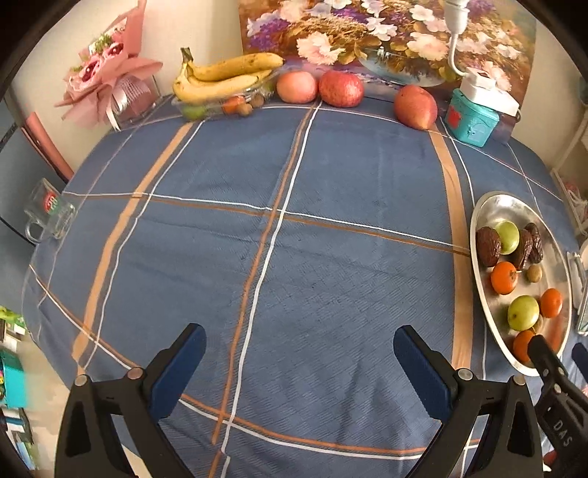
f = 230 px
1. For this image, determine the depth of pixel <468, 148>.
That's 10.5 inches.
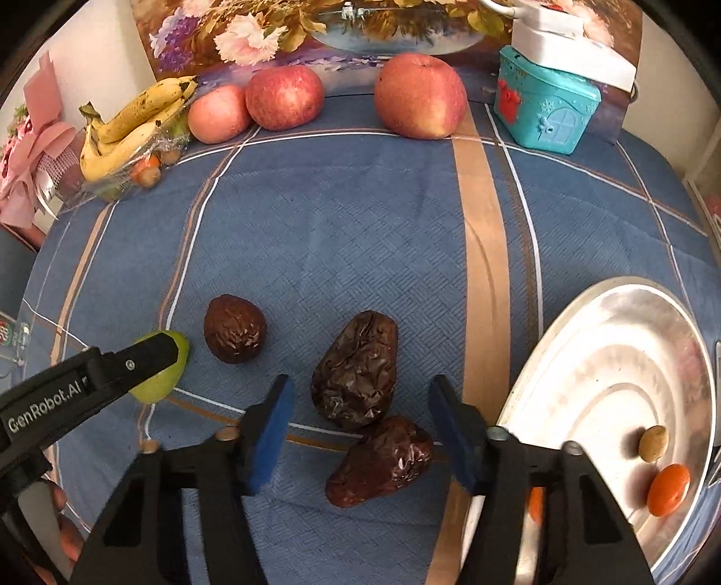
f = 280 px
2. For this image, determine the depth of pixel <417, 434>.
That's 4.0 inches.
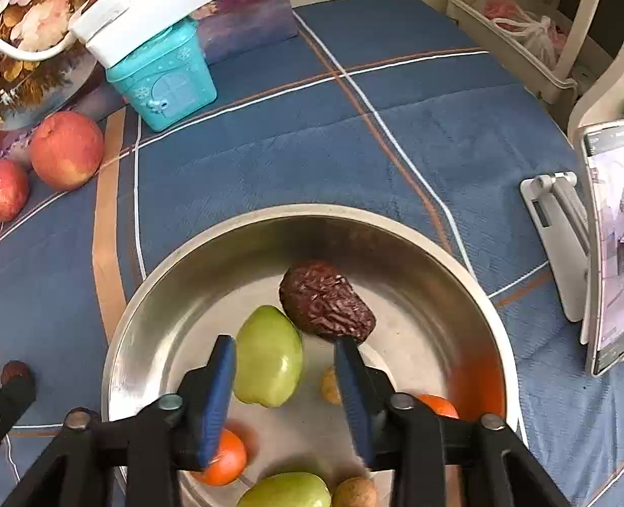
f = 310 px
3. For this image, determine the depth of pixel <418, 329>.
That's 6.5 inches.
